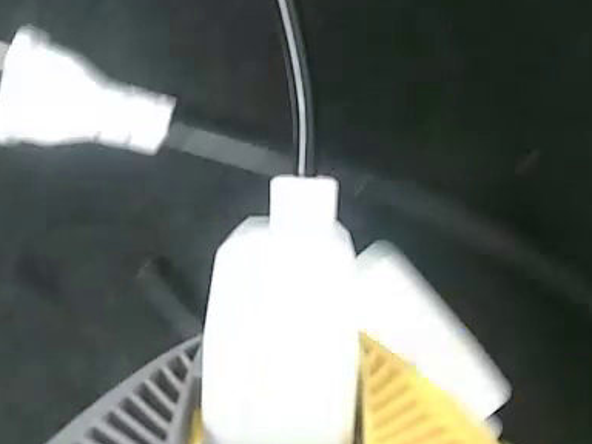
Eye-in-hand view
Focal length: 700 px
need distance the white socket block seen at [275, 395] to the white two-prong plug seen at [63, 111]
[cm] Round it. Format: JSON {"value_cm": 9}
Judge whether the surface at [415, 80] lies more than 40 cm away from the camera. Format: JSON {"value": false}
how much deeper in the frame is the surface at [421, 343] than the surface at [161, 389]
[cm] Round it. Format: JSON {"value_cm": 6}
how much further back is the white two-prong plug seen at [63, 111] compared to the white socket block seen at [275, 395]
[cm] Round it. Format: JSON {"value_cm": 5}
